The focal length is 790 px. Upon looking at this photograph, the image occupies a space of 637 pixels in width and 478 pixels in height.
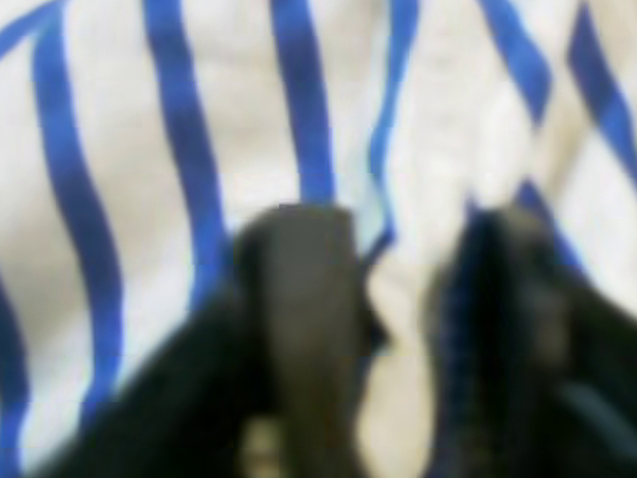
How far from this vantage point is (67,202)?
0.133 m

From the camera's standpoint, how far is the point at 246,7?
130 millimetres

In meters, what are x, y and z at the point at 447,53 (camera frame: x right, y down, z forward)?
(0.019, -0.027, 0.117)

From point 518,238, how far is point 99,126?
71mm

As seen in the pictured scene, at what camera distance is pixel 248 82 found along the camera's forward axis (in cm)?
12.9

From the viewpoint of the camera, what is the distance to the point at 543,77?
112 millimetres

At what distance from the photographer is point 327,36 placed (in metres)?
0.127

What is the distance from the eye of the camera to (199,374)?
0.279 feet

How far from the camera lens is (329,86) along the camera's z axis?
0.126 m

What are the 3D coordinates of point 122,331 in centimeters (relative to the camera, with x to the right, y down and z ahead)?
(-3.1, 1.5, 13.0)

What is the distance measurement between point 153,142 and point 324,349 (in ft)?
0.186

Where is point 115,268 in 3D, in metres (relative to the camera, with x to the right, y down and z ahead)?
(-0.032, 0.005, 0.132)

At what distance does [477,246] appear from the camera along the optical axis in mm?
105

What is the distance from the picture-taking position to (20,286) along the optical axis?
13.5 centimetres
